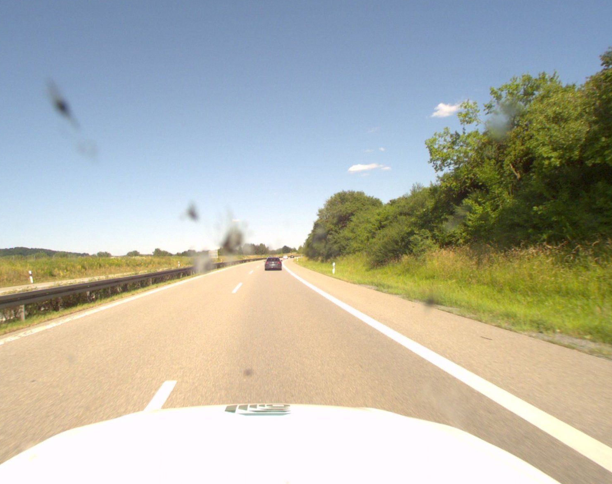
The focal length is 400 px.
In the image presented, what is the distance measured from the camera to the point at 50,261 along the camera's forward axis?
43137mm

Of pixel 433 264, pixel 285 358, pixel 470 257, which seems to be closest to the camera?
pixel 285 358

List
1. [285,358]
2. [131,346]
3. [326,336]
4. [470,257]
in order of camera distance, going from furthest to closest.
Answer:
[470,257] > [326,336] > [131,346] > [285,358]

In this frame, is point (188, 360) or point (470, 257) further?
point (470, 257)

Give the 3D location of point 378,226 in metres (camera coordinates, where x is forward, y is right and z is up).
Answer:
(39.41, 6.53, 1.41)

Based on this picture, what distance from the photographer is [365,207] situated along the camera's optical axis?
179ft

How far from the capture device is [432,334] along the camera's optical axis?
7.84 metres

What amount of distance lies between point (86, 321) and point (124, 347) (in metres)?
3.23

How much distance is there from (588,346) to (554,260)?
853 cm

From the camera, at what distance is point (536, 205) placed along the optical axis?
1694 cm

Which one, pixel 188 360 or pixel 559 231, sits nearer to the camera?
pixel 188 360

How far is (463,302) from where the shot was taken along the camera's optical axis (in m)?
12.3

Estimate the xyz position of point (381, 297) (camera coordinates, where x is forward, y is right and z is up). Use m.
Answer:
(14.52, 2.54, -1.94)

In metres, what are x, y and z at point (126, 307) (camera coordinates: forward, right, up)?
(11.28, -5.42, -1.95)

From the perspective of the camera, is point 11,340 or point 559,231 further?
point 559,231

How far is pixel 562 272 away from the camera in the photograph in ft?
44.7

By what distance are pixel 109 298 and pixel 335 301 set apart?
8015mm

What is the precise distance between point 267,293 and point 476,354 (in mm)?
10285

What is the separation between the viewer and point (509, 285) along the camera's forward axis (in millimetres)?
15316

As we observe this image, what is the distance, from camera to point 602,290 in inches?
467

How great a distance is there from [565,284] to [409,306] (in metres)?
4.75

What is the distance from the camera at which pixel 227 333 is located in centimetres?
757

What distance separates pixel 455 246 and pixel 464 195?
15.0 ft
